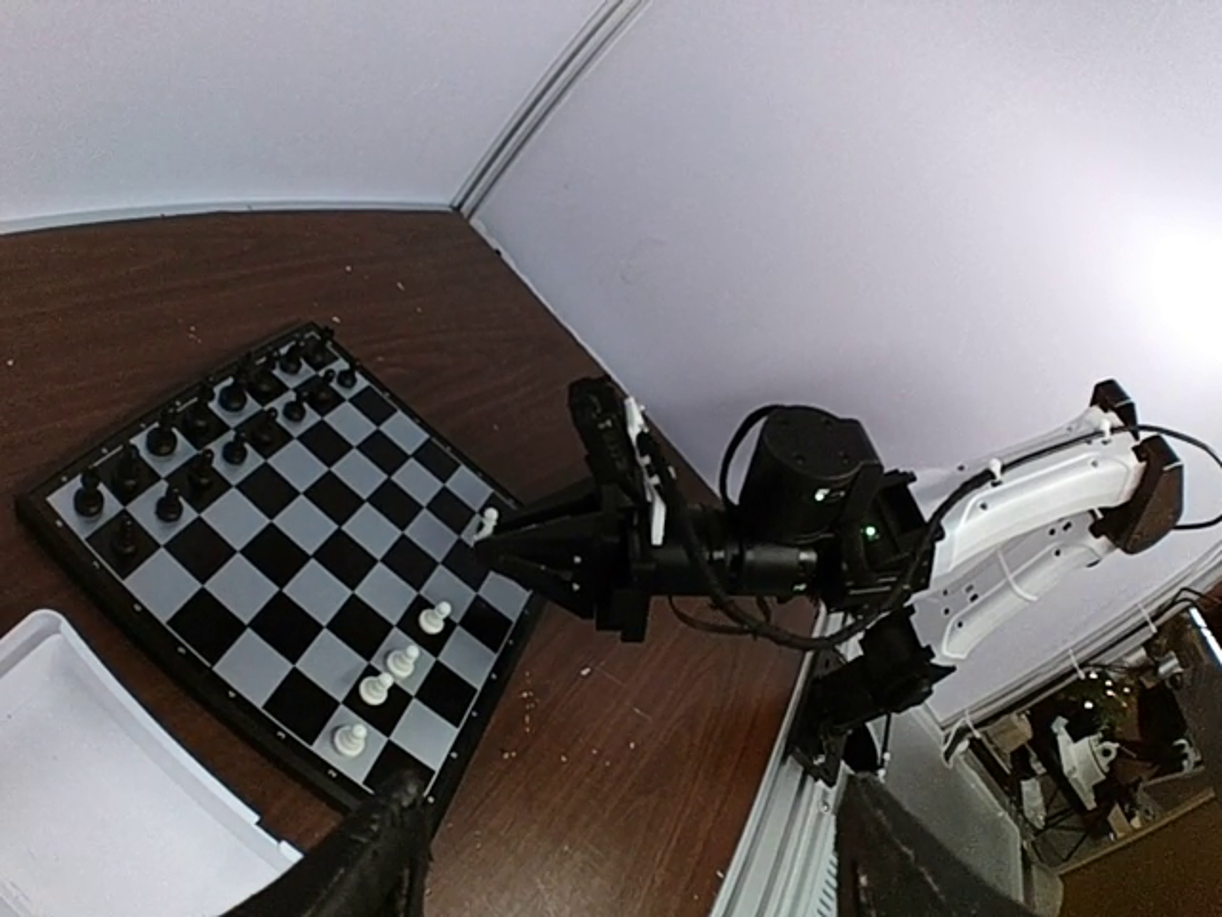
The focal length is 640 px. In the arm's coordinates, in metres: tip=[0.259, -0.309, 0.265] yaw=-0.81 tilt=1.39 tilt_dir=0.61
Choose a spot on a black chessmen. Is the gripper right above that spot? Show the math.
Black chessmen: at (86, 501)
Where the gripper would land: below the picture
Gap right in the picture ≈ -0.184 m
Gap up in the picture ≈ 0.148 m
Picture right, in the arm's axes = (cos(yaw), sin(yaw)) = (cos(-0.81), sin(-0.81)) = (0.689, -0.724)
Picture up, in the arm's axes = (-sin(yaw), cos(yaw)) = (0.724, 0.689)
Move = gap right · picture right + gap up · picture up = -0.184 · (0.689, -0.724) + 0.148 · (0.724, 0.689) = (-0.020, 0.235) m
Target = tip + move = (0.259, -0.309) + (-0.020, 0.235) = (0.239, -0.074) m
Length of the move = √((-0.020)² + 0.235²) = 0.236 m
Lined up (within 0.02 m)? 0.236 ≥ 0.02, so no
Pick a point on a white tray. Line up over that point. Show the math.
White tray: at (117, 826)
Where the gripper would land: below the picture
Gap right in the picture ≈ -0.093 m
Gap up in the picture ≈ 0.014 m
Picture right, in the arm's axes = (cos(yaw), sin(yaw)) = (cos(-0.81), sin(-0.81)) = (0.689, -0.724)
Picture up, in the arm's axes = (-sin(yaw), cos(yaw)) = (0.724, 0.689)
Move = gap right · picture right + gap up · picture up = -0.093 · (0.689, -0.724) + 0.014 · (0.724, 0.689) = (-0.054, 0.077) m
Target = tip + move = (0.259, -0.309) + (-0.054, 0.077) = (0.205, -0.232) m
Length of the move = √((-0.054)² + 0.077²) = 0.094 m
Lined up before moving (within 0.02 m)? 0.094 ≥ 0.02, so no
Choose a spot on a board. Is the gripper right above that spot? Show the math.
Board: at (298, 568)
Where the gripper would land: below the picture
Gap right in the picture ≈ -0.062 m
Gap up in the picture ≈ 0.187 m
Picture right, in the arm's axes = (cos(yaw), sin(yaw)) = (cos(-0.81), sin(-0.81)) = (0.689, -0.724)
Picture up, in the arm's axes = (-sin(yaw), cos(yaw)) = (0.724, 0.689)
Move = gap right · picture right + gap up · picture up = -0.062 · (0.689, -0.724) + 0.187 · (0.724, 0.689) = (0.093, 0.174) m
Target = tip + move = (0.259, -0.309) + (0.093, 0.174) = (0.352, -0.135) m
Length of the move = √(0.093² + 0.174²) = 0.197 m
Lined up (within 0.02 m)? 0.197 ≥ 0.02, so no
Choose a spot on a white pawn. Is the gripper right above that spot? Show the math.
White pawn: at (434, 616)
Where the gripper would land: below the picture
Gap right in the picture ≈ 0.023 m
Gap up in the picture ≈ 0.197 m
Picture right, in the arm's axes = (cos(yaw), sin(yaw)) = (cos(-0.81), sin(-0.81)) = (0.689, -0.724)
Picture up, in the arm's axes = (-sin(yaw), cos(yaw)) = (0.724, 0.689)
Move = gap right · picture right + gap up · picture up = 0.023 · (0.689, -0.724) + 0.197 · (0.724, 0.689) = (0.158, 0.119) m
Target = tip + move = (0.259, -0.309) + (0.158, 0.119) = (0.417, -0.190) m
Length of the move = √(0.158² + 0.119²) = 0.198 m
Lined up (within 0.02 m)? 0.198 ≥ 0.02, so no
